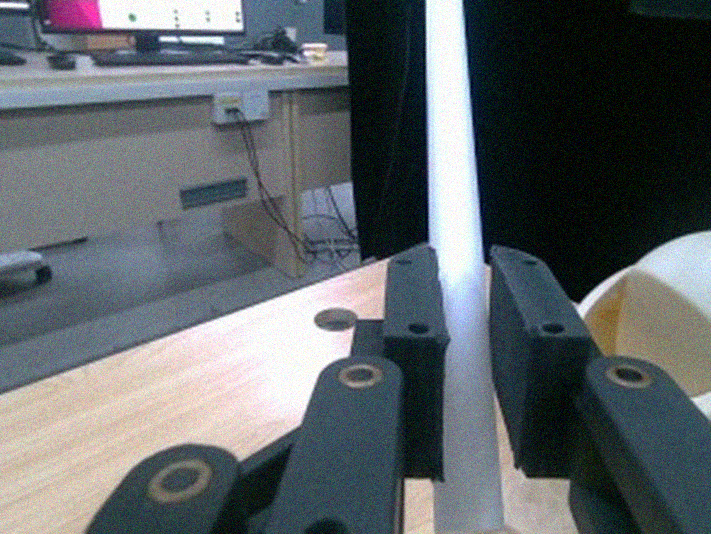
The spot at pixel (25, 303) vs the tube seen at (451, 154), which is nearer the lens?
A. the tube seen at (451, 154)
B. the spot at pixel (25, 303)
A. the tube seen at (451, 154)
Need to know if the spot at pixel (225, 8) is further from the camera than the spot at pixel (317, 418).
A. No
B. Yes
B. Yes
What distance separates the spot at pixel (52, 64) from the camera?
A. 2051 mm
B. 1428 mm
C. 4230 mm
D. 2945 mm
B. 1428 mm
